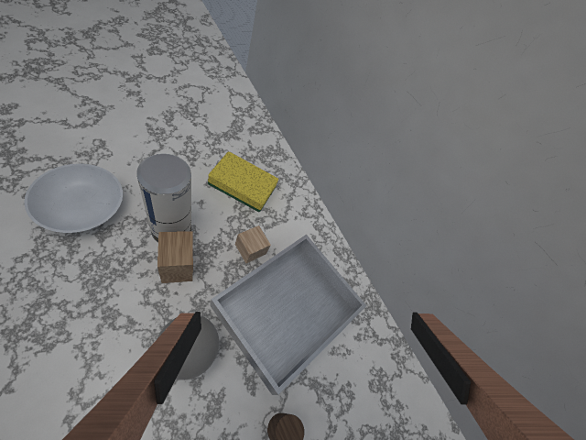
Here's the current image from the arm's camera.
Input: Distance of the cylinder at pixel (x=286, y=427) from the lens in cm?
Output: ~31.1 cm
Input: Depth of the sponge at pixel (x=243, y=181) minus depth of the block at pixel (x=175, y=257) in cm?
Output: ~12.2 cm
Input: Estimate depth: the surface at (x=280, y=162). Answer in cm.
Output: ~54.3 cm
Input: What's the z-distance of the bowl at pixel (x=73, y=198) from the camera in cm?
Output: ~40.1 cm
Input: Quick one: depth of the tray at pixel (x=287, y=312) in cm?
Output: ~40.8 cm
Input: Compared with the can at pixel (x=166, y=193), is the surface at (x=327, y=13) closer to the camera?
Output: no
